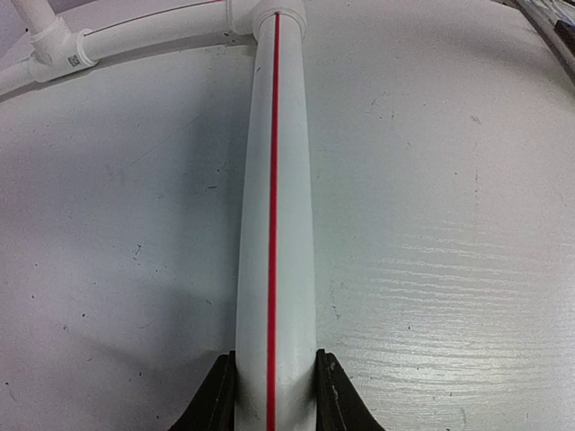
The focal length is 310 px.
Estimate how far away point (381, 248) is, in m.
0.118
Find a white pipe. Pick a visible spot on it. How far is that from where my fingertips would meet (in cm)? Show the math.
Where the fingertips would meet: pixel (280, 364), depth ≈ 9.4 cm
White pipe: pixel (276, 282), depth ≈ 8.8 cm
Forward = object depth − fingertip depth = 8.8 − 9.4 = -0.6 cm
Right of the fingertips ≈ -0.1 cm
Down from the fingertips ≈ -3.1 cm
Distance = √(forward² + right² + down²) = √((-0.6)² + (-0.1)² + (-3.1)²) = 3.2 cm
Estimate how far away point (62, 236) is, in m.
0.134
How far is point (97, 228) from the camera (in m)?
0.134
